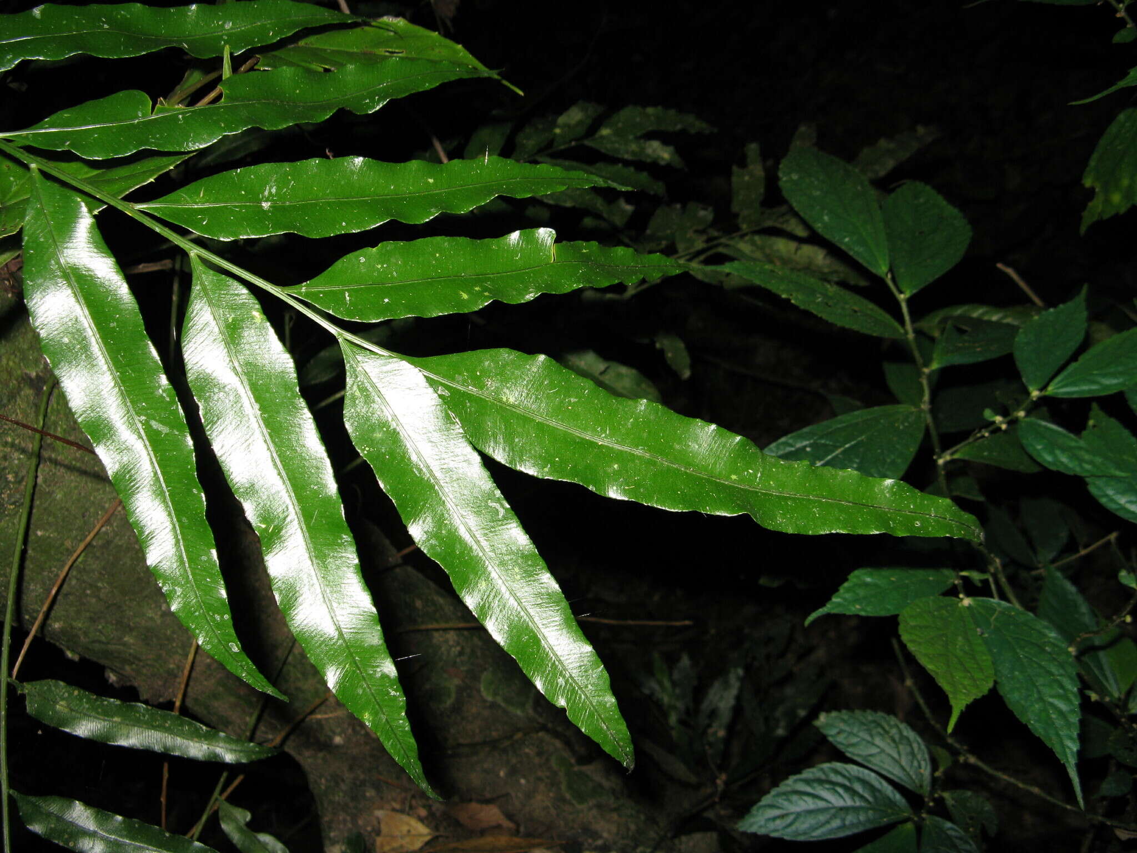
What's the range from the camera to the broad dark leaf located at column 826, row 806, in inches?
10.2 inches.
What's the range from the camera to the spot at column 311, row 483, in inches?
6.3 inches.
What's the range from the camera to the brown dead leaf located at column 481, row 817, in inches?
11.0 inches.
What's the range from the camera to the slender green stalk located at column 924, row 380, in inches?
10.2 inches.
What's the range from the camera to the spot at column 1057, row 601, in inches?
10.0 inches.
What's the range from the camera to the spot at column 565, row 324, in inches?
12.0 inches.
